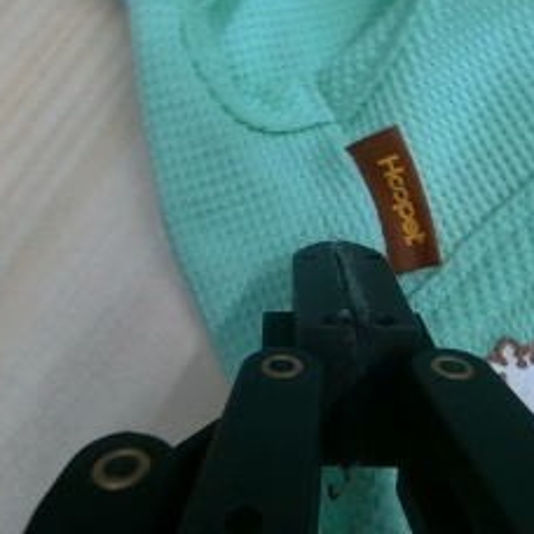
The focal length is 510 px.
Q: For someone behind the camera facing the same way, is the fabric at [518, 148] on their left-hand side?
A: no
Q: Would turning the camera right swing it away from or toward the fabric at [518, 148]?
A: toward
